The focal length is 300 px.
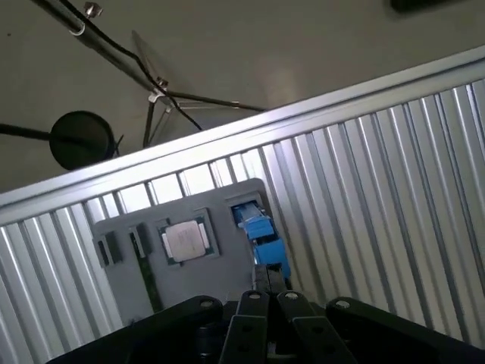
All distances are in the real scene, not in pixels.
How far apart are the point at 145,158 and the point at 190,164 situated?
53 millimetres

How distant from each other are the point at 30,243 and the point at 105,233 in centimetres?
10.0

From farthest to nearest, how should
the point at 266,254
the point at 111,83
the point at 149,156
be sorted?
the point at 111,83 → the point at 149,156 → the point at 266,254

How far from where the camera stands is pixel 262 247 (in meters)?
0.200

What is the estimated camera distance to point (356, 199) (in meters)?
0.361

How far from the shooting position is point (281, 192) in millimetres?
359

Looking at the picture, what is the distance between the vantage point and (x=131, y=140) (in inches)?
46.12

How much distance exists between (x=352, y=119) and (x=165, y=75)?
3.174 feet

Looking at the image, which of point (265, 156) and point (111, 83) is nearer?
point (265, 156)

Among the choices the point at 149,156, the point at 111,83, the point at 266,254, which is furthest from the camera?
the point at 111,83

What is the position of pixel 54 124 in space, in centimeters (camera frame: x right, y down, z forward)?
(-71.1, -23.3, 112.5)

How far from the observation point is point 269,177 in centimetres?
35.9

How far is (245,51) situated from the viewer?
1.157m

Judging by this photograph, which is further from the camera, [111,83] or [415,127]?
[111,83]

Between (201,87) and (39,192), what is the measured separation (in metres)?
0.903

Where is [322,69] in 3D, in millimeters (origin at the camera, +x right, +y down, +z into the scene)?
(314, -456, 1167)

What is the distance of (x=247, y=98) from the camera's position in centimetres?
116.6

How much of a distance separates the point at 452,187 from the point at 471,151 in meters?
0.050

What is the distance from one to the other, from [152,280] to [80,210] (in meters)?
0.119

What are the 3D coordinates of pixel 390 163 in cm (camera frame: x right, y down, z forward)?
(18.0, -2.9, 36.1)

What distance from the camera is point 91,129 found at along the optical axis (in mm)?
1140

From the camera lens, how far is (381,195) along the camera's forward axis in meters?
0.363

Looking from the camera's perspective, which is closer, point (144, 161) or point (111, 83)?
point (144, 161)
